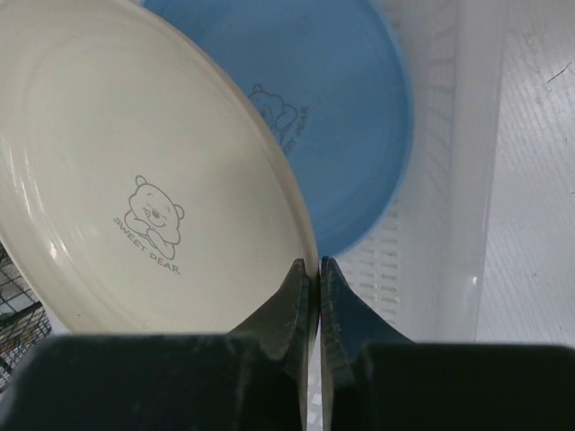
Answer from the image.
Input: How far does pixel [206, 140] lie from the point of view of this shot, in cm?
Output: Its depth is about 15.0 cm.
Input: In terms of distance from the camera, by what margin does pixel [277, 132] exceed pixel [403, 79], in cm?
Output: Something like 5.5 cm.
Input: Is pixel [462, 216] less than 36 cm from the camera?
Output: yep
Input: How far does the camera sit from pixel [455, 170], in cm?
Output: About 23.0 cm.
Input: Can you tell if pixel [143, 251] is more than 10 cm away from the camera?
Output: yep
